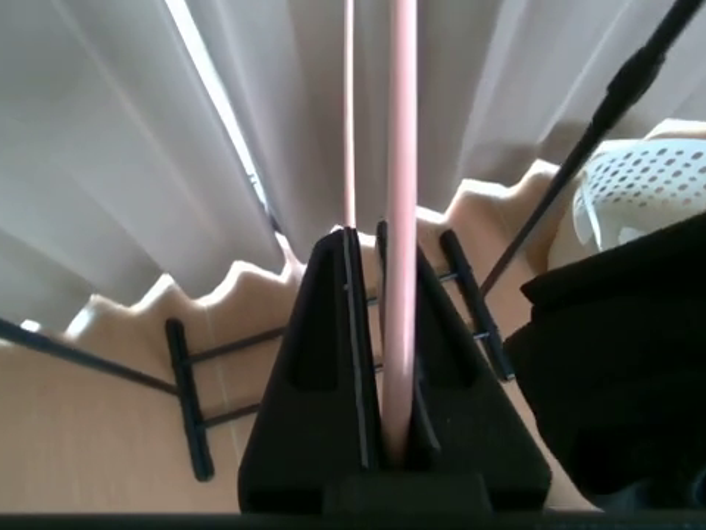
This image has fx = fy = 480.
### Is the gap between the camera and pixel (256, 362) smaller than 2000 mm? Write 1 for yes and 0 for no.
1

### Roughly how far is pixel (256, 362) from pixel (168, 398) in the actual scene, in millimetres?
About 237 mm.

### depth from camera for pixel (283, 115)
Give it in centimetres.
About 76.1 cm.

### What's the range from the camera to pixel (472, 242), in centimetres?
About 129.9 cm.

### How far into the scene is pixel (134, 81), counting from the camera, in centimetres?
About 61.4 cm.

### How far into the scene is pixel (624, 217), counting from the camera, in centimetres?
About 125.6 cm.

